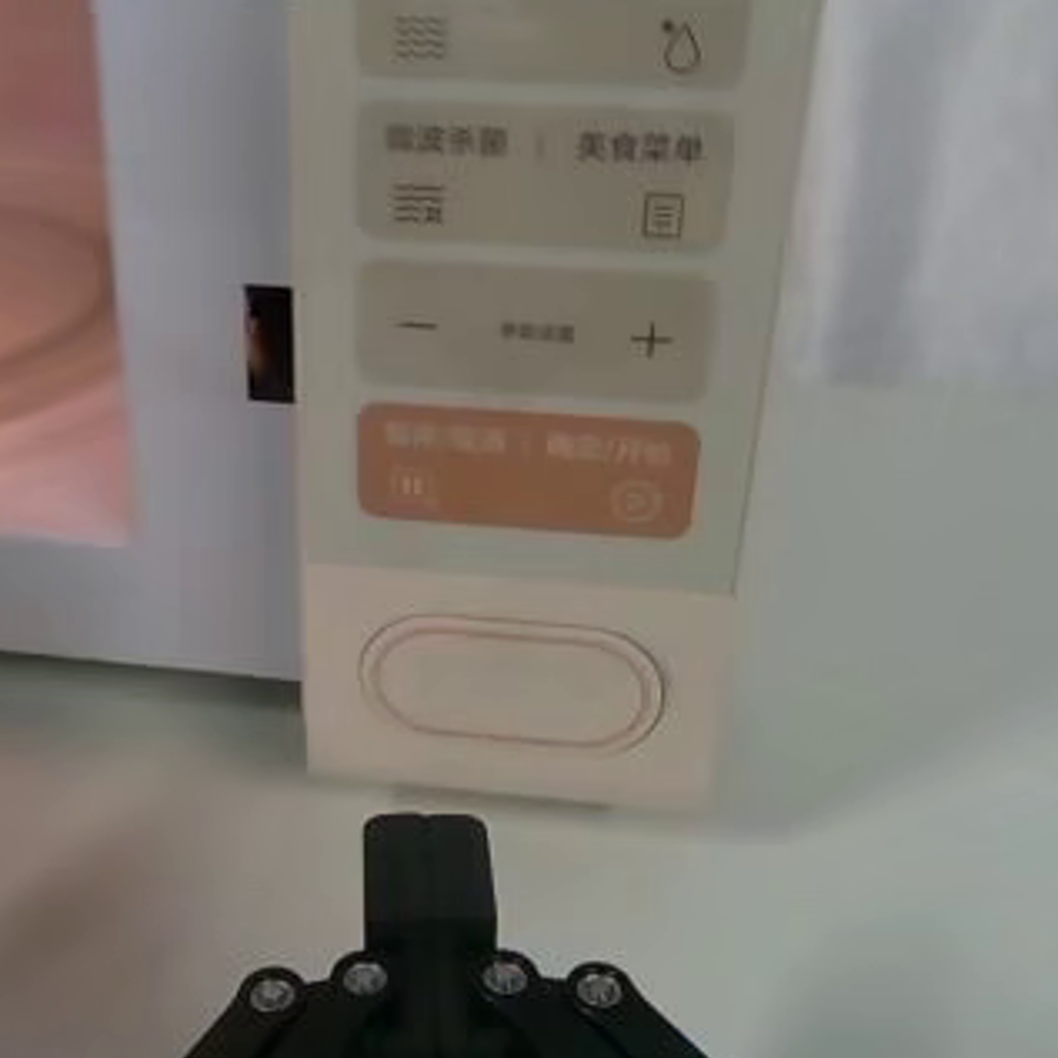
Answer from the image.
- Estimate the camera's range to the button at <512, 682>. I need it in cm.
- It's roughly 25.0 cm from the lens.
